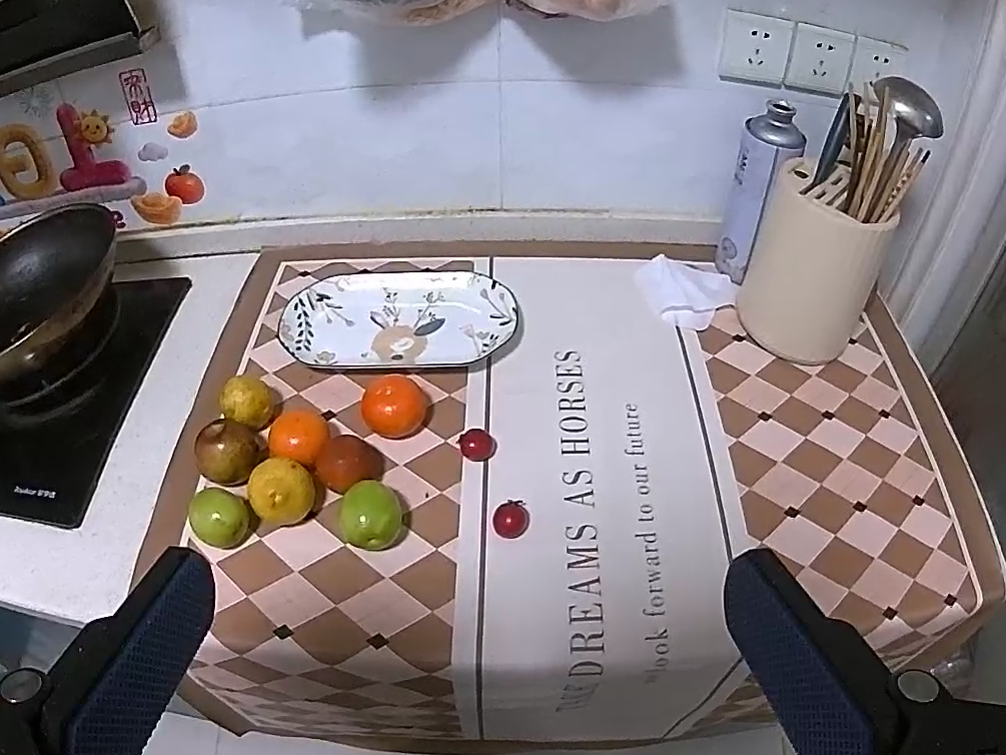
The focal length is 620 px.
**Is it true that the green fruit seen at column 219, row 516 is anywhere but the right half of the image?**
yes

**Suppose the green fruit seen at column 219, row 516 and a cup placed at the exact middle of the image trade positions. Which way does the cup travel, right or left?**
left

